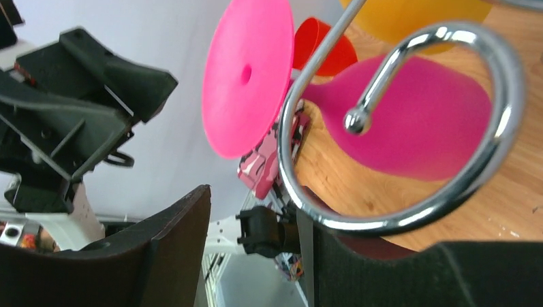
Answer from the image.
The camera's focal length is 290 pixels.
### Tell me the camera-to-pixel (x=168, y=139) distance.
74.4 centimeters.

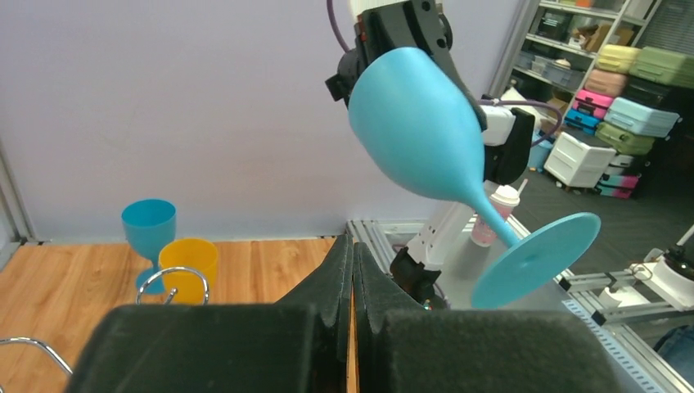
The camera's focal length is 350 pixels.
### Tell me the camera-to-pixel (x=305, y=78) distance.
72.9 centimeters.

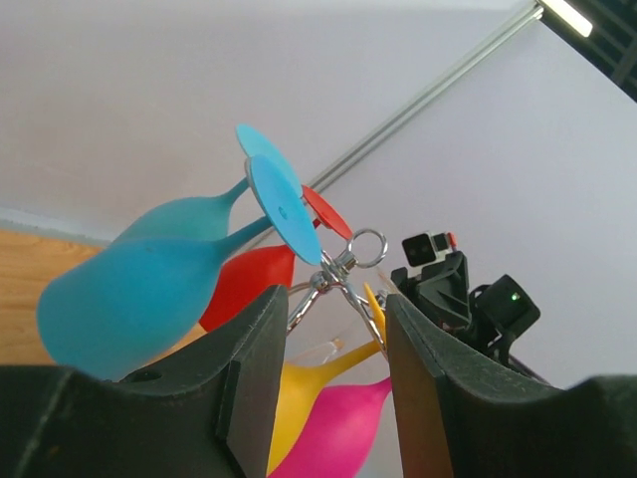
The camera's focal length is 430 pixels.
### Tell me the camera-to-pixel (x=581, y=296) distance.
82.1 centimeters.

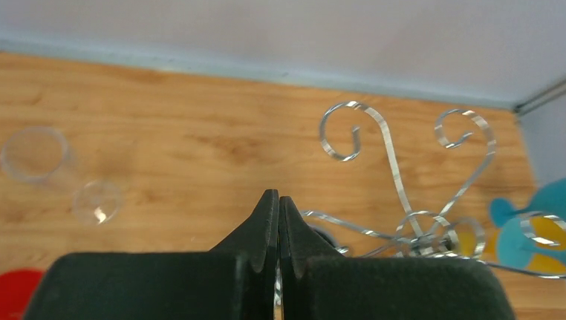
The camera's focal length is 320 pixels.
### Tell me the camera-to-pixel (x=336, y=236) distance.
56.3 centimeters.

